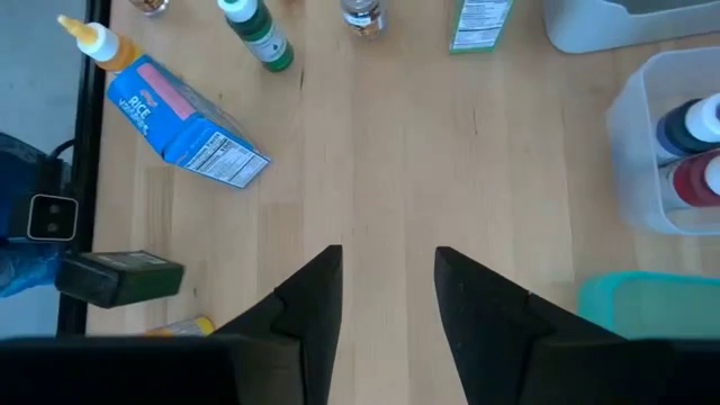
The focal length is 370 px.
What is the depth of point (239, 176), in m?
0.33
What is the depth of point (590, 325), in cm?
6.2
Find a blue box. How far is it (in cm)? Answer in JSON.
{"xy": [191, 131], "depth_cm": 24.4}
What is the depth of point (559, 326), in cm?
6.1
